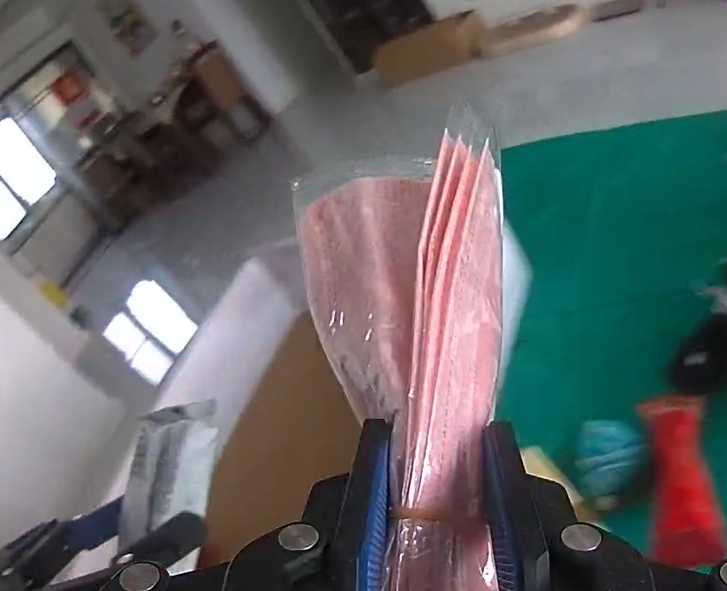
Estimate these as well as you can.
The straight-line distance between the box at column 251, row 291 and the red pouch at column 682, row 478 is 50cm.
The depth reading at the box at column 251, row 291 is 63cm.
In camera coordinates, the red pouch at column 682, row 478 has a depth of 25cm.
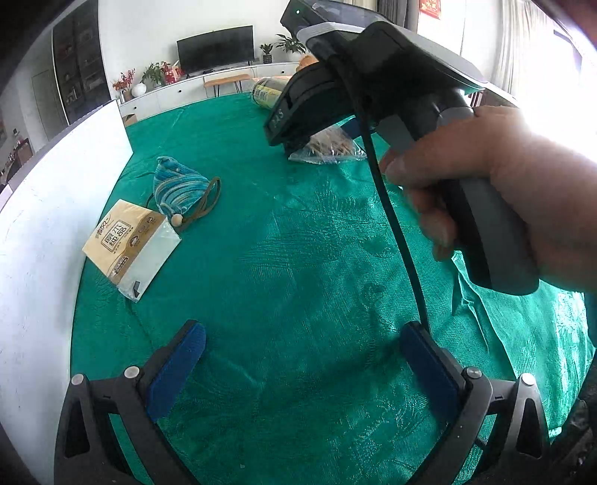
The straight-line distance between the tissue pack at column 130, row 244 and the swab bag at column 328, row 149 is 19cm.
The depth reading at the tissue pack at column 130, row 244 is 12cm.
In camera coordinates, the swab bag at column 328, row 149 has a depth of 20cm.
